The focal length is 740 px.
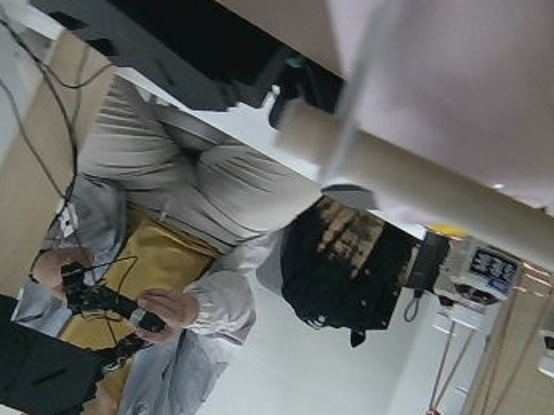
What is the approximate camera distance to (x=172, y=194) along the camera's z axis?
1.634m

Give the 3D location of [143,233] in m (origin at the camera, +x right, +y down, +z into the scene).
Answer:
(-0.297, 0.057, 1.639)

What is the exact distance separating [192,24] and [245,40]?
0.045 m

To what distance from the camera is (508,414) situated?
58.86 inches

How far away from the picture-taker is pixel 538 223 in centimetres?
21.1

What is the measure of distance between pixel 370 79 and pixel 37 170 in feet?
3.092

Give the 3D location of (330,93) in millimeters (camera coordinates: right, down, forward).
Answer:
(43, -92, 620)

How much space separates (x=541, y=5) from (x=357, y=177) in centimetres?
8.3

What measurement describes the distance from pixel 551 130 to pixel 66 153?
0.960m

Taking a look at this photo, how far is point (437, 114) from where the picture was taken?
236 mm

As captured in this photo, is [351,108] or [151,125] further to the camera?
[151,125]

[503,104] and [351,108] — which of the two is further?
[503,104]

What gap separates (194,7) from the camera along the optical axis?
1.957 ft

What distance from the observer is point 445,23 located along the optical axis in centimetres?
23.0

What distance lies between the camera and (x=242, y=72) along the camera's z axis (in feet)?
2.038

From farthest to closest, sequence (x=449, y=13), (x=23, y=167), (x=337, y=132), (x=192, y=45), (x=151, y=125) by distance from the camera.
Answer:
1. (x=151, y=125)
2. (x=23, y=167)
3. (x=192, y=45)
4. (x=449, y=13)
5. (x=337, y=132)

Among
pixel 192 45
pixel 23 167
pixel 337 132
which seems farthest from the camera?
pixel 23 167

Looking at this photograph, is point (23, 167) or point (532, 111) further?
point (23, 167)

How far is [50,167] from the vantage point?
1105 millimetres

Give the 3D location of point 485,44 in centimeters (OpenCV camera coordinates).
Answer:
(6.2, -4.8, 23.0)

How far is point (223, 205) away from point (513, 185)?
135.9 cm

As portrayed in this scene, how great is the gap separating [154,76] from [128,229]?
1.002 meters

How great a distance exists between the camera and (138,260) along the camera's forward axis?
1.630 m
